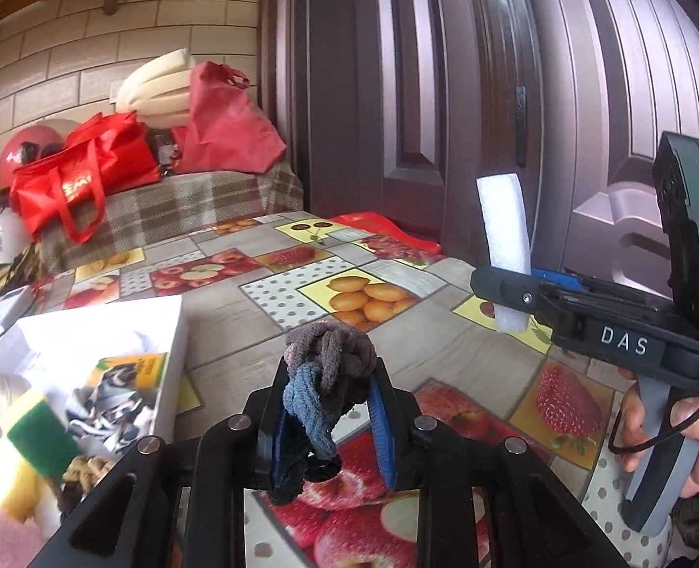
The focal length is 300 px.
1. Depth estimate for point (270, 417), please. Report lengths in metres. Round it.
0.07 m
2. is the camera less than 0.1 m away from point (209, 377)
Nope
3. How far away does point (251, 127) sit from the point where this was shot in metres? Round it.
0.66 m
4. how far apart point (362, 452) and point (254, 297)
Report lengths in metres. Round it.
0.24 m
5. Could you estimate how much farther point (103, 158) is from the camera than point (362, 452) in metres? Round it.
0.30 m
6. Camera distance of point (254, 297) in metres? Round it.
0.35 m
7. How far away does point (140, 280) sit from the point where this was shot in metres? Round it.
0.39 m
